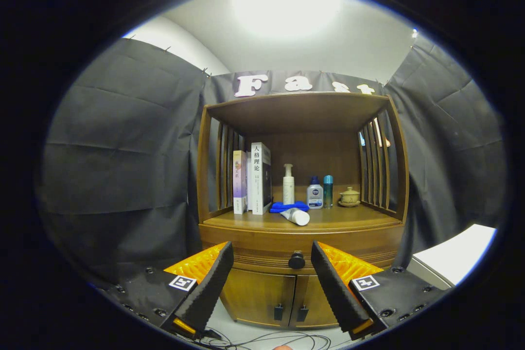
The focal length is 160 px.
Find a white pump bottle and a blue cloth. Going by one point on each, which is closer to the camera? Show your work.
White pump bottle: at (288, 179), depth: about 58.5 cm
Blue cloth: at (277, 207), depth: about 52.9 cm
Depths: 52.9 < 58.5
Closer to the camera: blue cloth
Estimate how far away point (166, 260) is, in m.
0.631
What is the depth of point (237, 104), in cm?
39.3
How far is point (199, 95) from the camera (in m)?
1.023
